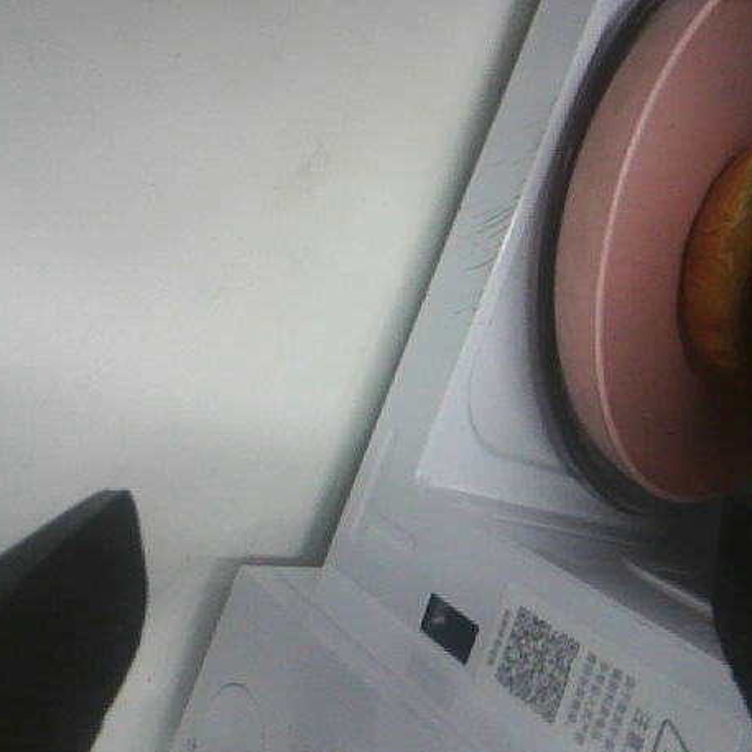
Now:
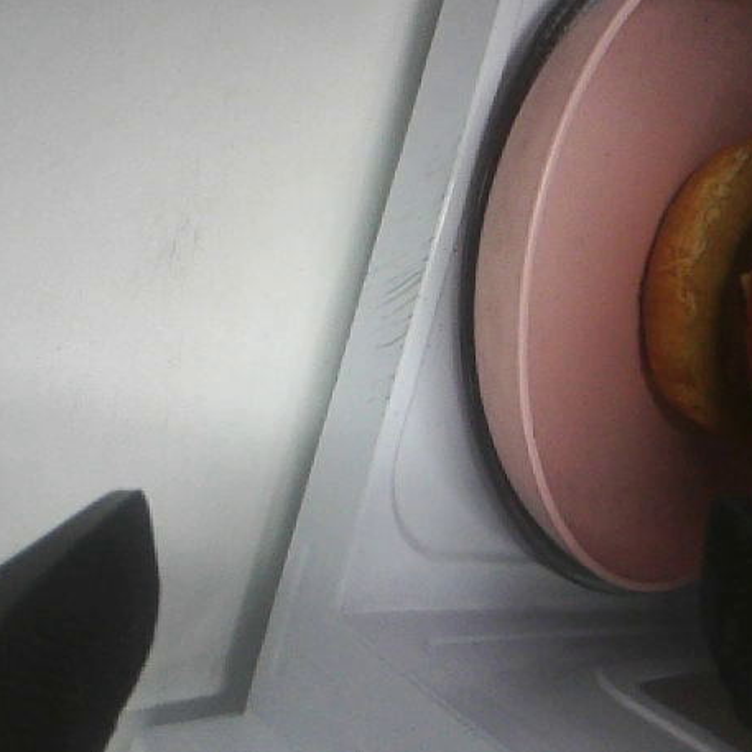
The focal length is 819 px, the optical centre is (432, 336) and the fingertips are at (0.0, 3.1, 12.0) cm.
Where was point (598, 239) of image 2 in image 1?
[656, 198]
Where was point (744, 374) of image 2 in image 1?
out of view
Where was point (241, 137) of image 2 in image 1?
[370, 81]
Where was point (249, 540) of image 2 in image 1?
[332, 430]
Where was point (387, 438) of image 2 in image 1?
[470, 344]
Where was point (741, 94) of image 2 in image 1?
out of view
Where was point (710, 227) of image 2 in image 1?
[751, 198]
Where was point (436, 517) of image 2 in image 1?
[501, 421]
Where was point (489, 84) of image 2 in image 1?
[586, 53]
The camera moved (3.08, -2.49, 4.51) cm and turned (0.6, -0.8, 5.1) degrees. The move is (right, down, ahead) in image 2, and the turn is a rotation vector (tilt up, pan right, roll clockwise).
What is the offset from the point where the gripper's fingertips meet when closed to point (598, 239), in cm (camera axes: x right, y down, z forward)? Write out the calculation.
Same point in image 1: (656, 198)
Lens distortion: small
Corrected for the turn = (656, 198) rotated by (-0.6, 0.8, -5.1) degrees = (655, 186)
Disparity in x = 655 - 598 = 57 px
Pixels from centre = 655 - 432 = 223 px
Depth = (focal length * move right - pixels from centre * move ahead) / disparity = (819 * 3.08 - 223 * 4.51) / 57 = (2522.52 - 1005.73) / 57 = 1516.79 / 57 = 26.6 cm
Right of the camera = (x - centre x) * depth / focal length = (598 - 432) * 26.6 / 819 = 5.4 cm
Down from the camera = (y - centre y) * depth / focal length = (239 - 336) * 26.6 / 819 = -3.2 cm
Offset = (right, down, depth) - fingertips = (5.4, -3.2, 26.6) - (0.0, 3.1, 12.0) = (5.4, -6.3, 14.6) cm
Would the fingertips close on that exact spot? no
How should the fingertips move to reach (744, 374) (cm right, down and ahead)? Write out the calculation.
Same point in image 1: out of view, so can't triangulate
Estimated depth ~ 27.9 cm
Right of the camera = (x - centre x) * depth / focal length = (744 - 432) * 27.9 / 819 = 10.6 cm
Down from the camera = (y - centre y) * depth / focal length = (374 - 336) * 27.9 / 819 = 1.3 cm
Offset = (right, down, depth) - fingertips = (10.6, 1.3, 27.9) - (0.0, 3.1, 12.0) = (10.6, -1.8, 15.9) cm
Would the fingertips close on that exact spot? no
